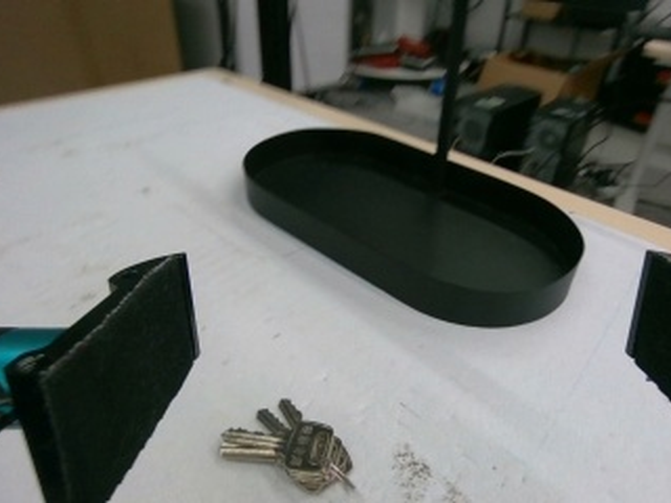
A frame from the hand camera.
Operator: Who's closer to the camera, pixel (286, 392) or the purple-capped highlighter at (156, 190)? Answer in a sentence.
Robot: No purple-capped highlighter in view, so I can't say.
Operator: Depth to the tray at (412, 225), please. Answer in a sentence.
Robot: The camera is 37 cm from the tray at (412, 225).
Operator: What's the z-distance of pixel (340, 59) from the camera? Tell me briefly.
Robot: Roughly 248 cm.
